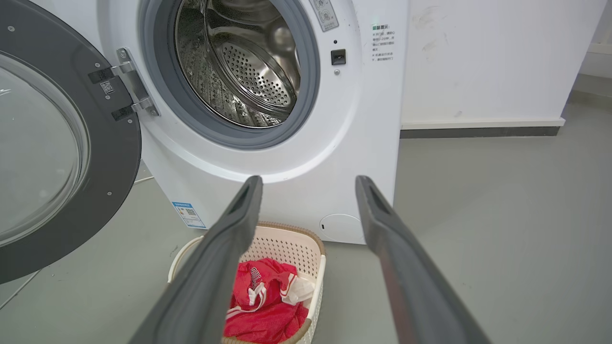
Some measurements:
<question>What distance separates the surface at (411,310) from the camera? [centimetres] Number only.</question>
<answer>6</answer>
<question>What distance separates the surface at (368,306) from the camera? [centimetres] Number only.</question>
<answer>52</answer>
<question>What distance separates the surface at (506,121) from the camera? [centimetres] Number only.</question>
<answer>89</answer>
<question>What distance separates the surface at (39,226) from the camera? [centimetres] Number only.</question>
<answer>39</answer>
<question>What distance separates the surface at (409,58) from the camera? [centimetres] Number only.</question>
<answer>85</answer>
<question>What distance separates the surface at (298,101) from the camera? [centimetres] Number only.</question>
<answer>43</answer>
